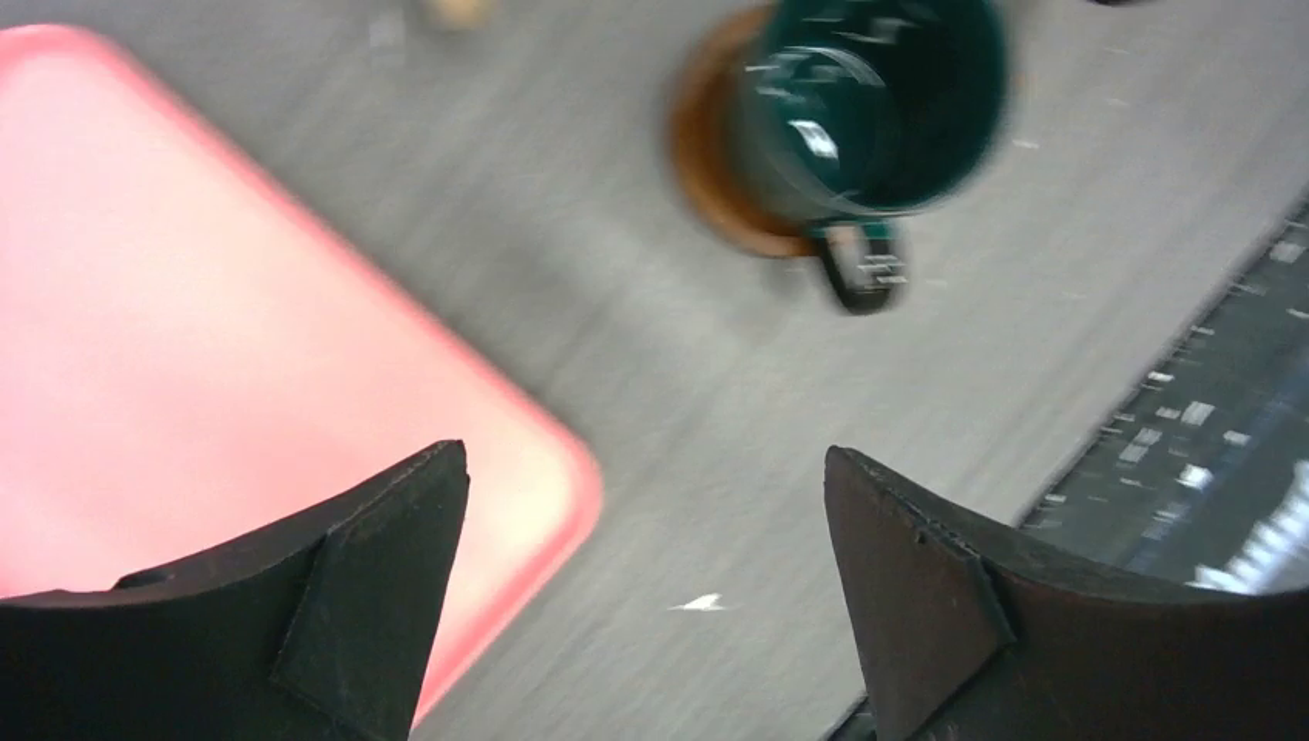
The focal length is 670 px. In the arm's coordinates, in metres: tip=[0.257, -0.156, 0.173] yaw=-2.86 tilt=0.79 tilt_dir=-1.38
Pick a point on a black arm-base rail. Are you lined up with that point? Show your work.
Black arm-base rail: at (1189, 448)
Going straight down, the gripper lands at: (616, 382)
Error right in the image ≈ 0.294 m
Error up in the image ≈ -0.037 m
Image right, in the arm's axes = (cos(yaw), sin(yaw)) = (cos(-2.86), sin(-2.86)) = (-0.961, -0.278)
Image up, in the arm's axes = (-sin(yaw), cos(yaw)) = (0.278, -0.961)
Move = error right * image right + error up * image up = 0.294 * (-0.961, -0.278) + (-0.037) * (0.278, -0.961) = (-0.293, -0.046) m
Goal = tip + move = (0.257, -0.156) + (-0.293, -0.046) = (-0.036, -0.202) m
Distance to move = sqrt((-0.293)^2 + (-0.046)^2) = 0.297 m
Lined up (within 0.02 m)? 0.297 >= 0.02, so no
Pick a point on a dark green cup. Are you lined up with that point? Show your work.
Dark green cup: at (872, 101)
Going straight down, the gripper lands at: (616, 382)
Error right in the image ≈ 0.107 m
Error up in the image ≈ 0.121 m
Image right, in the arm's axes = (cos(yaw), sin(yaw)) = (cos(-2.86), sin(-2.86)) = (-0.961, -0.278)
Image up, in the arm's axes = (-sin(yaw), cos(yaw)) = (0.278, -0.961)
Move = error right * image right + error up * image up = 0.107 * (-0.961, -0.278) + 0.121 * (0.278, -0.961) = (-0.069, -0.146) m
Goal = tip + move = (0.257, -0.156) + (-0.069, -0.146) = (0.188, -0.302) m
Distance to move = sqrt((-0.069)^2 + (-0.146)^2) = 0.161 m
Lined up (within 0.02 m)? 0.161 >= 0.02, so no
